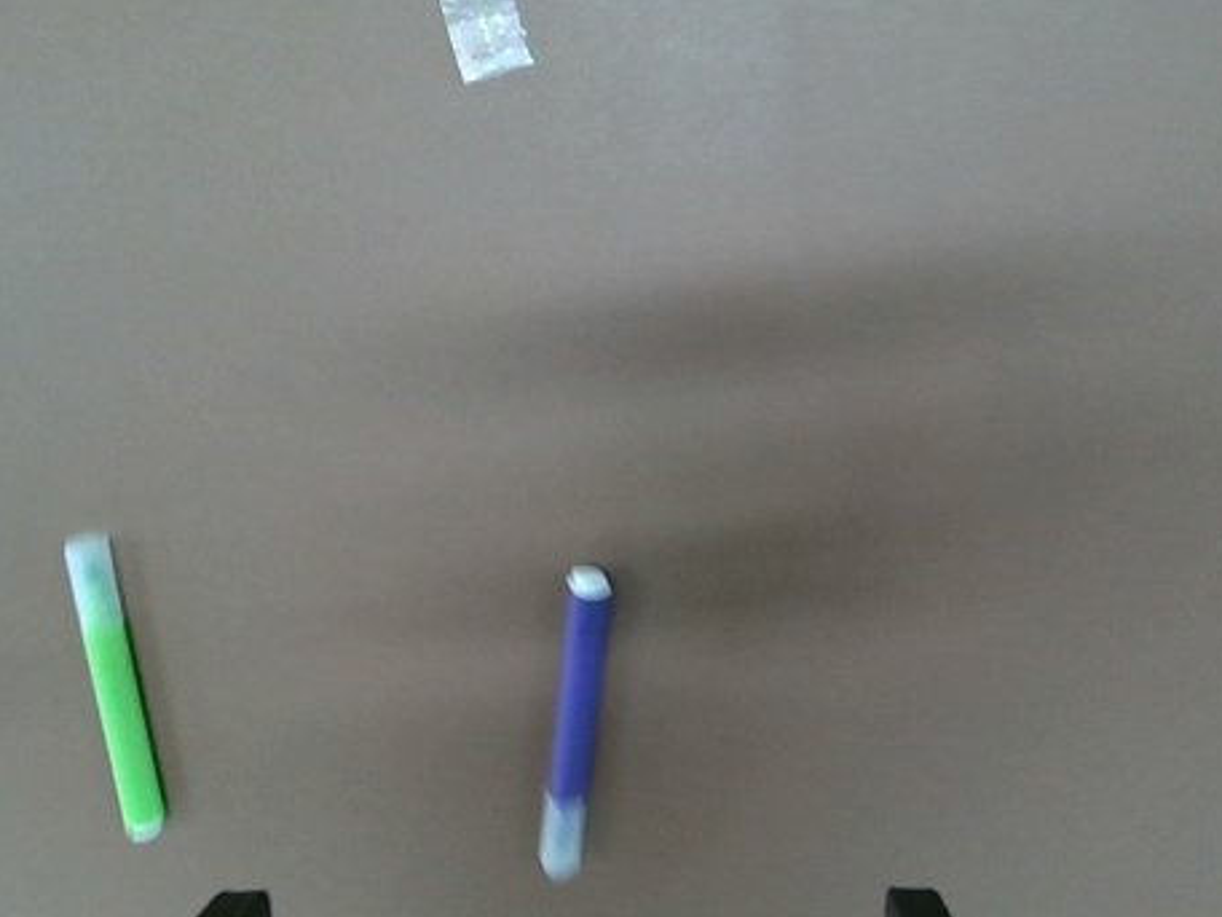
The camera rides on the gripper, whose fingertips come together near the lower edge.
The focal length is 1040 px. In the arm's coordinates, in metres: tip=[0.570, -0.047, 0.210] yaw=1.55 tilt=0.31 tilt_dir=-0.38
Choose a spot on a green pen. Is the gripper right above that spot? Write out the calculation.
Green pen: at (116, 685)
Where the gripper would land: (682, 471)
Error right in the picture ≈ -0.224 m
Error up in the picture ≈ -0.088 m
Picture right, in the arm's axes = (cos(yaw), sin(yaw)) = (cos(1.55), sin(1.55)) = (0.021, 1.000)
Picture up, in the arm's axes = (-sin(yaw), cos(yaw)) = (-1.000, 0.021)
Move = error right × picture right + error up × picture up = -0.224 × (0.021, 1.000) + (-0.088) × (-1.000, 0.021) = (0.083, -0.226) m
Target = tip + move = (0.570, -0.047) + (0.083, -0.226) = (0.653, -0.273) m
Distance to move = √(0.083² + (-0.226)²) = 0.241 m
Lined up (within 0.02 m)? 0.241 ≥ 0.02, so no
